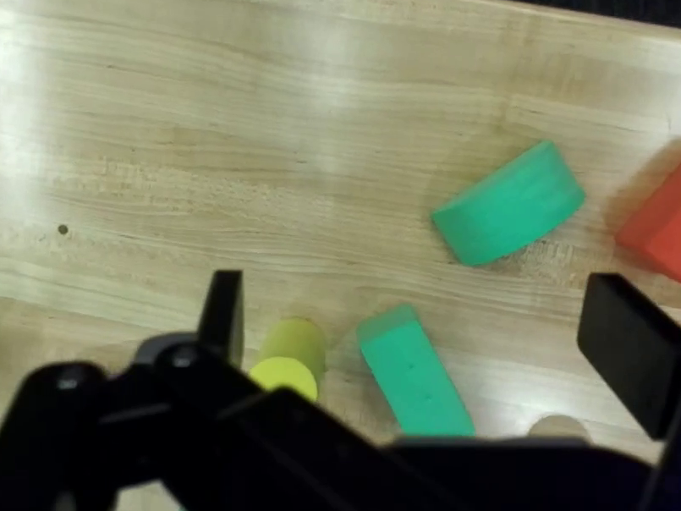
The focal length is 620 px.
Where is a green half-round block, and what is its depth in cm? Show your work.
Position in the image: (526, 197)
Opposite edges: (450, 248), (569, 171)
Span in the image = √((569 − 450)² + (248 − 171)²) = 142 px
True span ≈ 7.7 cm
Distance from the camera = focal length × true span ÷ span in the image = 620 × 7.7 ÷ 142 = 33.6 cm
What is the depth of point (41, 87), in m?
0.39
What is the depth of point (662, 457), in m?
0.09
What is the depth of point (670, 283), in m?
0.37
